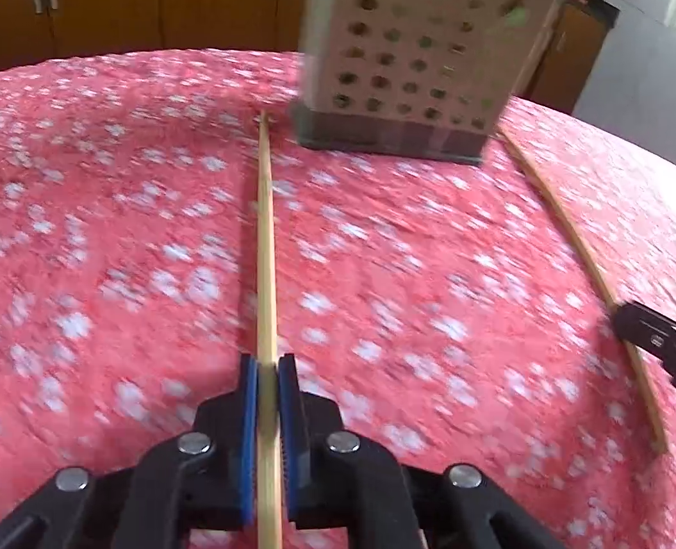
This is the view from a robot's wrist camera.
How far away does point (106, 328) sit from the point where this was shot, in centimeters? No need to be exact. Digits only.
12

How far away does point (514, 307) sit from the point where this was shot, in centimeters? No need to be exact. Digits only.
18

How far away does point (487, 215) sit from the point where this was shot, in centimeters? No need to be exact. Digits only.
21

